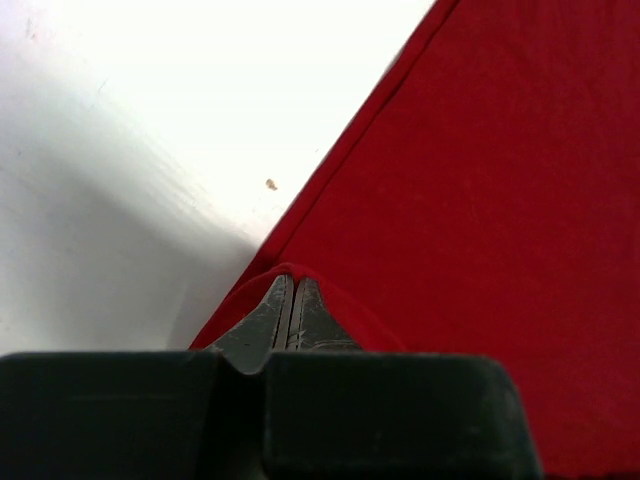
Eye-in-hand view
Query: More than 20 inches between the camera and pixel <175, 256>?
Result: no
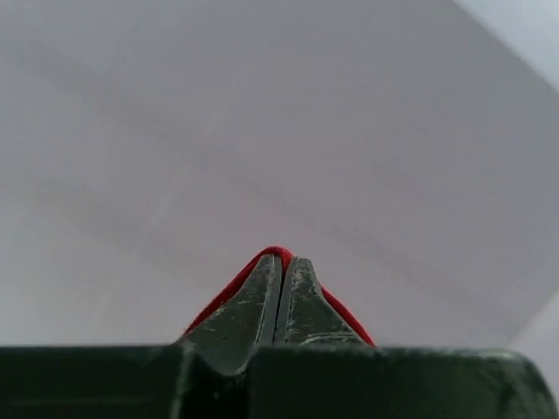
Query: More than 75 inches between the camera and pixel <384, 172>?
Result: no
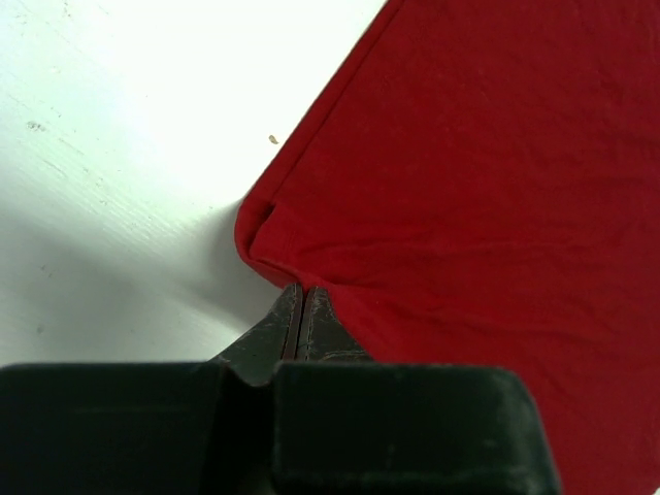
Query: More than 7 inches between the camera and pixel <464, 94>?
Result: yes
